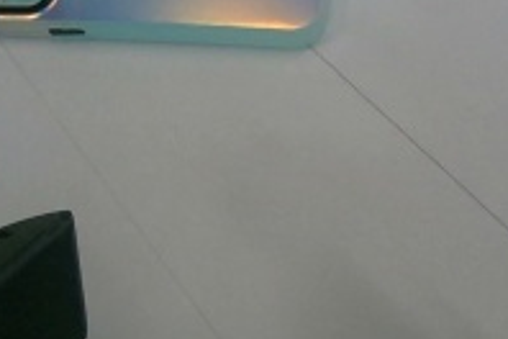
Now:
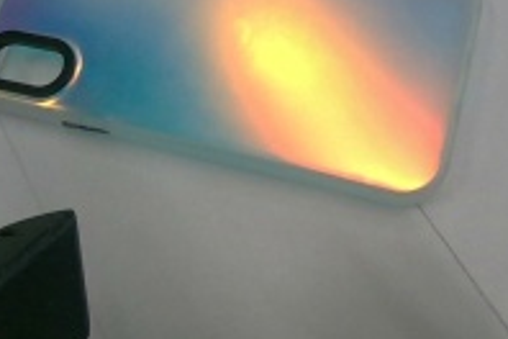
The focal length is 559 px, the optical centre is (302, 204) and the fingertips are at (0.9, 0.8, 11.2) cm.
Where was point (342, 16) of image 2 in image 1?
out of view
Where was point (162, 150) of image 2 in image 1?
[126, 40]
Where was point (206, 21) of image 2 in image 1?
out of view
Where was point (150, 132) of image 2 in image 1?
[114, 22]
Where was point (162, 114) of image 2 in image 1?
[121, 10]
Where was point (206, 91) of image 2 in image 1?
out of view
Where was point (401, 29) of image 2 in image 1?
out of view
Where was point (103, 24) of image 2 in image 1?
out of view
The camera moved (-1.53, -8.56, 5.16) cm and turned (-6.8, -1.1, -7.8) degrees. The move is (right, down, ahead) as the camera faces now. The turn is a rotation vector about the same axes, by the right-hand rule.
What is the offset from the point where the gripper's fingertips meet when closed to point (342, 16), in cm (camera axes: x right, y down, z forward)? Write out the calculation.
Same point in image 1: out of view, so can't triangulate
Depth ≈ 16.3 cm
Right of the camera = (x - centre x) * depth / focal length = (342 - 302) * 16.3 / 559 = 1.2 cm
Down from the camera = (y - centre y) * depth / focal length = (16 - 204) * 16.3 / 559 = -5.5 cm
Offset = (right, down, depth) - fingertips = (1.2, -5.5, 16.3) - (0.9, 0.8, 11.2) = (0.3, -6.3, 5.1) cm
Between the fingers? no
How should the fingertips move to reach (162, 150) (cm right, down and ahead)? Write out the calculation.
Same point in image 1: (126, 40)
Lens distortion: small
Corrected for the turn = (126, 40) rotated by (6.8, 1.1, 7.8) degrees = (159, -57)
Parallax in y = -57 - 150 = -207 px
Pixels from centre = -57 - 204 = -261 px
Depth = (focal length * move down - pixels from centre * move ahead) / parallax = (559 * (-8.56) - (-261) * 5.16) / (-207) = (-4785.04 - (-1346.76)) / (-207) = -3438.28 / (-207) = 16.6 cm
Right of the camera = (x - centre x) * depth / focal length = (162 - 302) * 16.6 / 559 = -4.2 cm
Down from the camera = (y - centre y) * depth / focal length = (150 - 204) * 16.6 / 559 = -1.6 cm
Offset = (right, down, depth) - fingertips = (-4.2, -1.6, 16.6) - (0.9, 0.8, 11.2) = (-5.1, -2.4, 5.4) cm
Between the fingers? no
